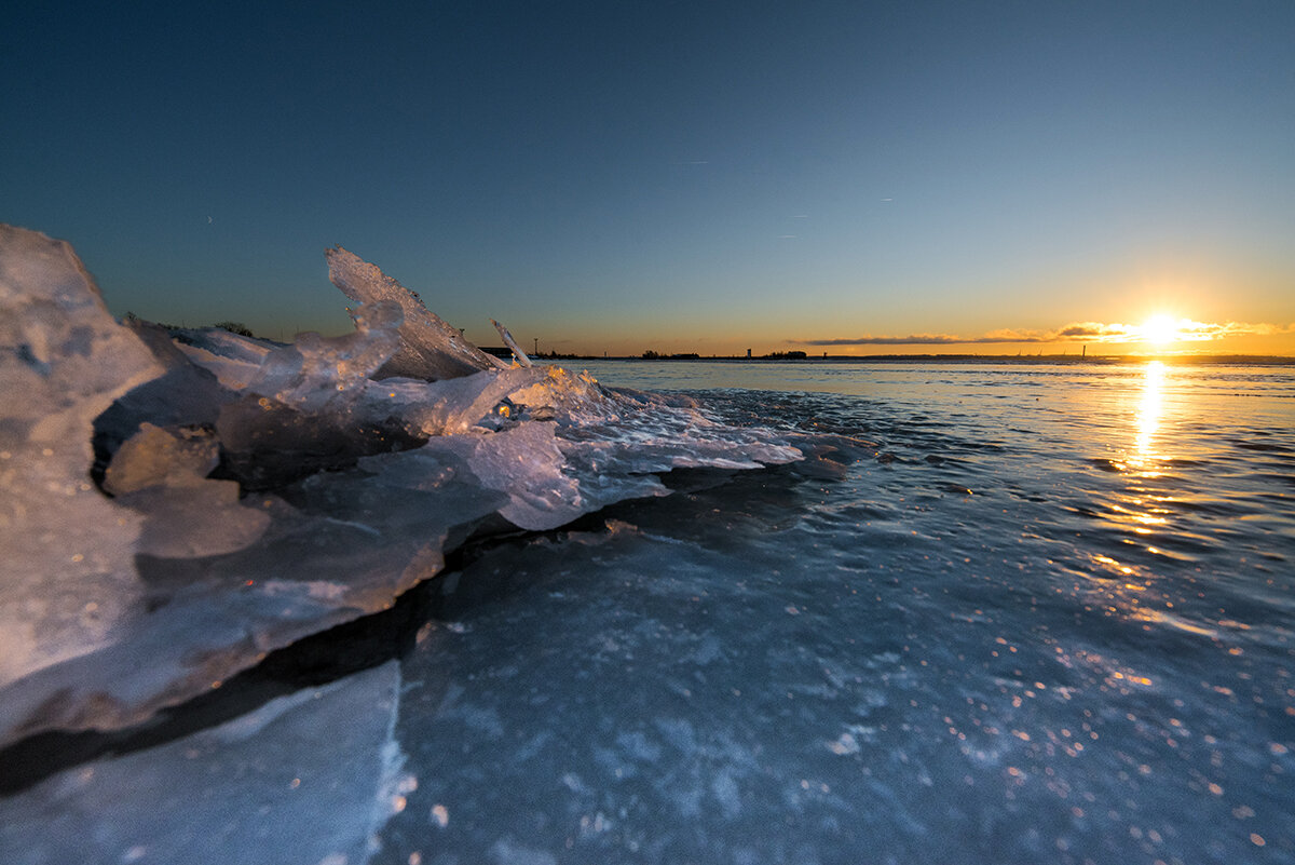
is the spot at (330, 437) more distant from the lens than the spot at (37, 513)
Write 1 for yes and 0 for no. 1
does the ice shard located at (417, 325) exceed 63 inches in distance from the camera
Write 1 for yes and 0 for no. 0
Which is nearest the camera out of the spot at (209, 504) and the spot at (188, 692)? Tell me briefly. Should be the spot at (188, 692).
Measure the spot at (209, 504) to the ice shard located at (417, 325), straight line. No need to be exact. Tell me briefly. 19 inches
